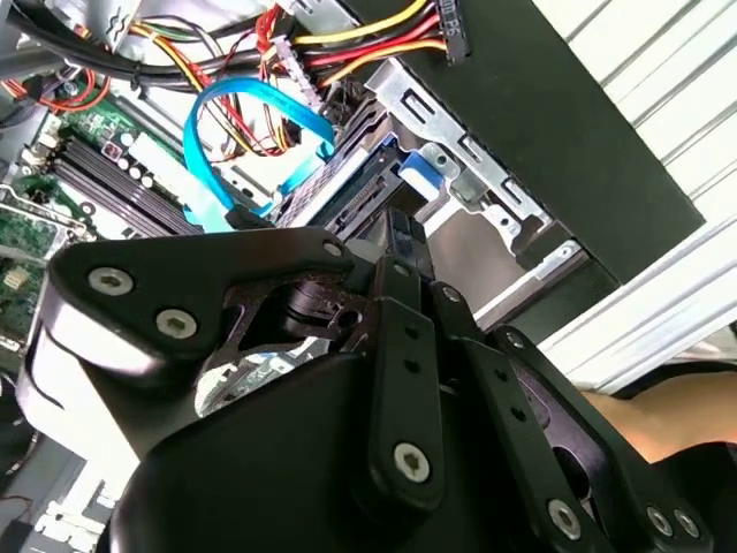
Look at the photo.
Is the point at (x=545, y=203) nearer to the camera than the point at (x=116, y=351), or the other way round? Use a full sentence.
Comparing the point at (x=116, y=351) with the point at (x=545, y=203), the nearer to the camera is the point at (x=116, y=351).
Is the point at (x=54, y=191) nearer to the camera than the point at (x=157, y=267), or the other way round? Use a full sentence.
Comparing the point at (x=157, y=267) with the point at (x=54, y=191), the nearer to the camera is the point at (x=157, y=267).
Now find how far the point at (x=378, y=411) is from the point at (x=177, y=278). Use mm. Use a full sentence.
The point at (x=177, y=278) and the point at (x=378, y=411) are 42 mm apart.
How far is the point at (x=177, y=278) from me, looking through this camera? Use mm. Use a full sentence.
The point at (x=177, y=278) has a depth from the camera of 80 mm.
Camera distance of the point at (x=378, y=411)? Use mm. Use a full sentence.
Seen from the camera, the point at (x=378, y=411) lies at a depth of 70 mm.
